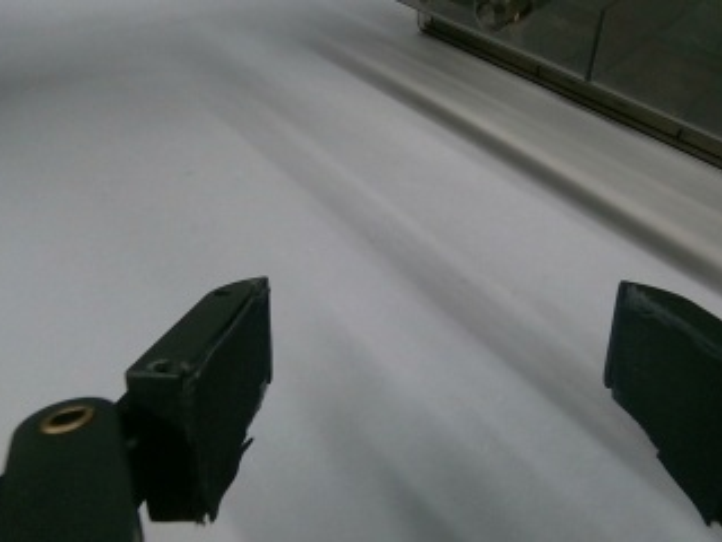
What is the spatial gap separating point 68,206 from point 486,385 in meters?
0.185

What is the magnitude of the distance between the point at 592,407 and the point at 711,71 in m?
0.131

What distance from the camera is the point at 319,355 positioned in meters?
0.153

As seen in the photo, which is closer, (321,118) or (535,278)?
(535,278)

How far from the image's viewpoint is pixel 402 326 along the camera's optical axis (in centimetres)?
15.6

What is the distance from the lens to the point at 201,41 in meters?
0.299

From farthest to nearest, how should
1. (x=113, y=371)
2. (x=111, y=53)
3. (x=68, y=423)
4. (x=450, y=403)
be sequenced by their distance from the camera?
(x=111, y=53), (x=113, y=371), (x=450, y=403), (x=68, y=423)

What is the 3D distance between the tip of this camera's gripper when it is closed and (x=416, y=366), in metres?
0.041

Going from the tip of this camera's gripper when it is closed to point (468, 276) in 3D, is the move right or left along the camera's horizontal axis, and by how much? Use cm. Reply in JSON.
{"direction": "right", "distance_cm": 2.1}

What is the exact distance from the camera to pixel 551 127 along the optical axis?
0.210 m

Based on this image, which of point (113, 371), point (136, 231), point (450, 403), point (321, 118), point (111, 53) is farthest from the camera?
point (111, 53)

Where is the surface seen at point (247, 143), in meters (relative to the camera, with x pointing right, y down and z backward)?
(-0.052, -0.058, -0.228)

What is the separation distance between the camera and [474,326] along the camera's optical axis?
152mm

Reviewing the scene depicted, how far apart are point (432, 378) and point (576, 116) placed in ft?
0.472

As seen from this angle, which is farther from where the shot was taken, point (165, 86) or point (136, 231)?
point (165, 86)

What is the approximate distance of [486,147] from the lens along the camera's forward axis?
0.676 feet

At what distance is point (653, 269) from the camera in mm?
157

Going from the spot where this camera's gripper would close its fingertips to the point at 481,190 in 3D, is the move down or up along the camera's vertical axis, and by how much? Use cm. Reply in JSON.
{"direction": "up", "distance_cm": 3.8}

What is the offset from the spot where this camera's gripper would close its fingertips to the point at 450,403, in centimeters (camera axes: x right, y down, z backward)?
(1.0, 3.1, -2.6)

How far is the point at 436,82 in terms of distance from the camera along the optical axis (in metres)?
0.242

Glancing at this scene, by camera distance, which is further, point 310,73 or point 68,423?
point 310,73

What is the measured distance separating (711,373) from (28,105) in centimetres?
32.5

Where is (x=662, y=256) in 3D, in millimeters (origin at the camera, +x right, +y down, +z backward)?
(102, -5, -160)

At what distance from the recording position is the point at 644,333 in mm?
74

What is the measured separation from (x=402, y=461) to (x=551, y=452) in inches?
1.54

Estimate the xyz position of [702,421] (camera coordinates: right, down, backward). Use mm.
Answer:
(44, 19, -61)

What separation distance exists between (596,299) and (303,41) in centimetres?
22.1
